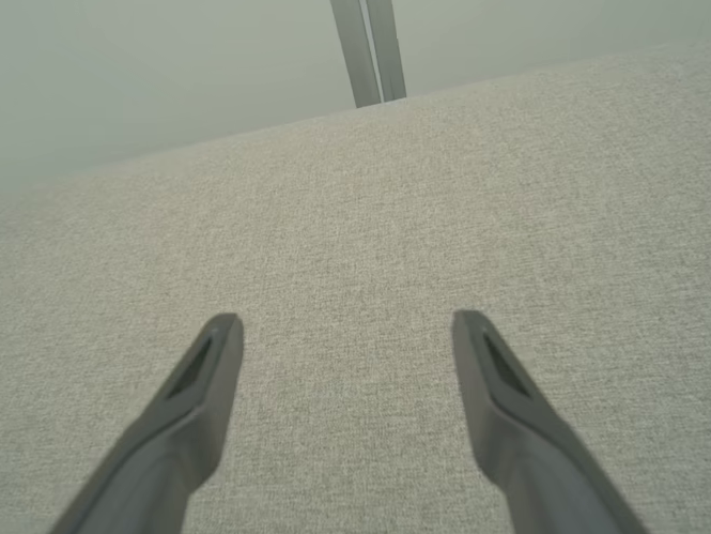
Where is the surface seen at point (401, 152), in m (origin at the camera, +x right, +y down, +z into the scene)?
(0.031, -0.079, 0.370)

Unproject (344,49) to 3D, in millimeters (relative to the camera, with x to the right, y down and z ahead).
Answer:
(-15, -294, 725)

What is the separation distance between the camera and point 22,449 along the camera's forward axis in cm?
24.2

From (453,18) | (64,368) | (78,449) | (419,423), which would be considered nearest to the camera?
(419,423)

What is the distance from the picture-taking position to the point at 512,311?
0.239 metres

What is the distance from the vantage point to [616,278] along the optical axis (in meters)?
0.242

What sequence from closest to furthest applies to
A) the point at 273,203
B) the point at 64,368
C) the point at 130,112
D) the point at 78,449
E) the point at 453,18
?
the point at 78,449, the point at 64,368, the point at 273,203, the point at 453,18, the point at 130,112

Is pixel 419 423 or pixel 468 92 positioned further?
pixel 468 92

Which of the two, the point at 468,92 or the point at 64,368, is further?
the point at 468,92

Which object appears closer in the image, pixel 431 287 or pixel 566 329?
pixel 566 329

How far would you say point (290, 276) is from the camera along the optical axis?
289mm

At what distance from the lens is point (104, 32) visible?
70.8 cm

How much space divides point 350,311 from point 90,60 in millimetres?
679

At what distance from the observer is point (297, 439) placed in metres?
0.216

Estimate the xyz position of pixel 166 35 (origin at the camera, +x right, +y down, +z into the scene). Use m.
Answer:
(-0.257, -0.313, 0.711)

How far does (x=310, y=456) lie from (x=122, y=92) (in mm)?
720

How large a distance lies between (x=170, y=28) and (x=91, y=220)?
0.419m

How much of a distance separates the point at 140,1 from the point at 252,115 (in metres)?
0.204

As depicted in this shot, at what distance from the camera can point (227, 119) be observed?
784 millimetres

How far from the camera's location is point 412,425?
0.210m

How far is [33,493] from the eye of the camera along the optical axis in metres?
0.224

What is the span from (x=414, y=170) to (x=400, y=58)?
45.0 centimetres

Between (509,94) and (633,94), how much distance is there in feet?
0.282
